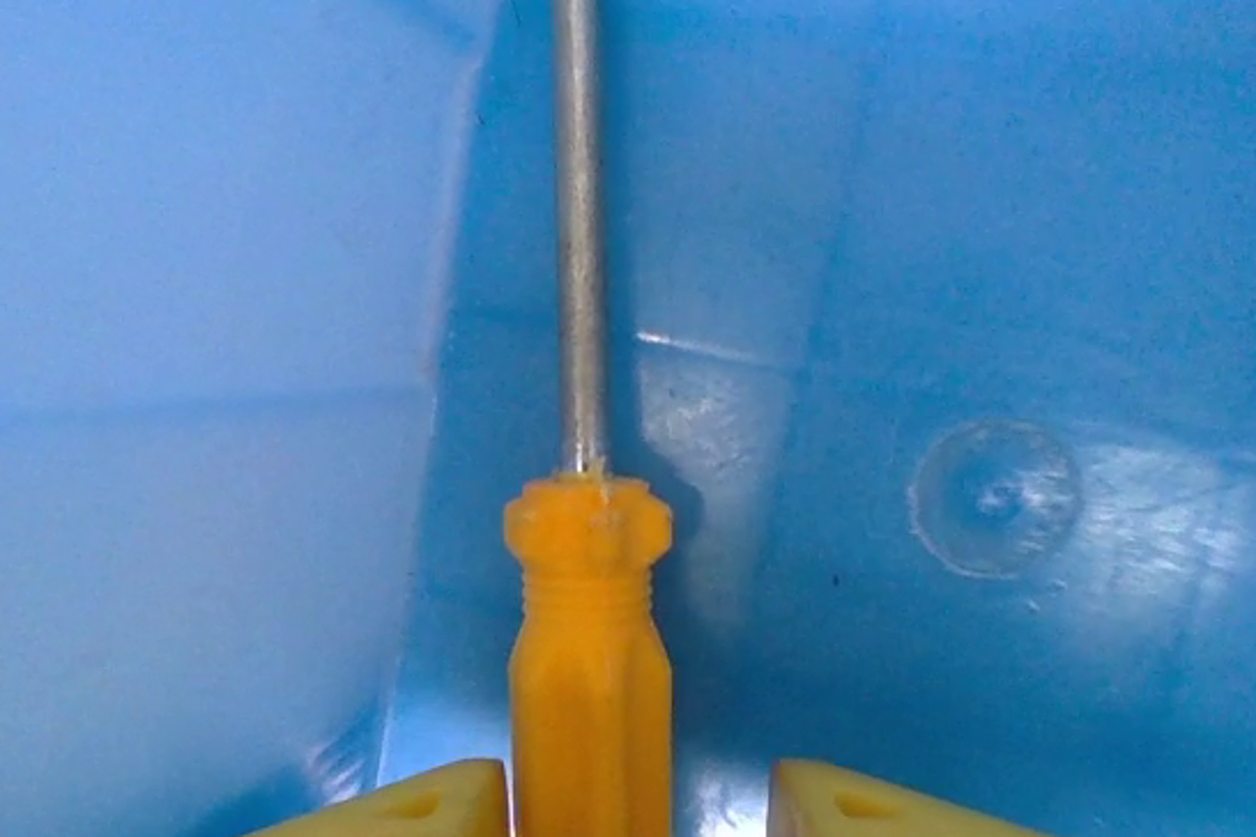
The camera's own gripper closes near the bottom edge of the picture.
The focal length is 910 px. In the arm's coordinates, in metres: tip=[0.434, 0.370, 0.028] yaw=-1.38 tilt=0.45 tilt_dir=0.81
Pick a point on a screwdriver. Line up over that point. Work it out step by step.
Screwdriver: pixel (590, 532)
Where the gripper would land: (639, 804)
Offset right in the image ≈ -0.002 m
Offset up in the image ≈ 0.030 m
Image right, in the arm's axes = (cos(yaw), sin(yaw)) = (cos(-1.38), sin(-1.38)) = (0.190, -0.982)
Image up, in the arm's axes = (-sin(yaw), cos(yaw)) = (0.982, 0.190)
Move = offset right × image right + offset up × image up = -0.002 × (0.190, -0.982) + 0.030 × (0.982, 0.190) = (0.029, 0.008) m
Goal = tip + move = (0.434, 0.370) + (0.029, 0.008) = (0.463, 0.378) m
Distance to move = √(0.029² + 0.008²) = 0.030 m
Lined up to begin with (within 0.02 m)? 0.030 ≥ 0.02, so no
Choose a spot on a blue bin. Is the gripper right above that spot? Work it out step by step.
Blue bin: pixel (988, 187)
Where the gripper would land: (639, 804)
Offset right in the image ≈ 0.034 m
Offset up in the image ≈ 0.063 m
Image right, in the arm's axes = (cos(yaw), sin(yaw)) = (cos(-1.38), sin(-1.38)) = (0.190, -0.982)
Image up, in the arm's axes = (-sin(yaw), cos(yaw)) = (0.982, 0.190)
Move = offset right × image right + offset up × image up = 0.034 × (0.190, -0.982) + 0.063 × (0.982, 0.190) = (0.068, -0.021) m
Goal = tip + move = (0.434, 0.370) + (0.068, -0.021) = (0.502, 0.349) m
Distance to move = √(0.068² + (-0.021)²) = 0.071 m
Lined up (within 0.02 m)? 0.071 ≥ 0.02, so no
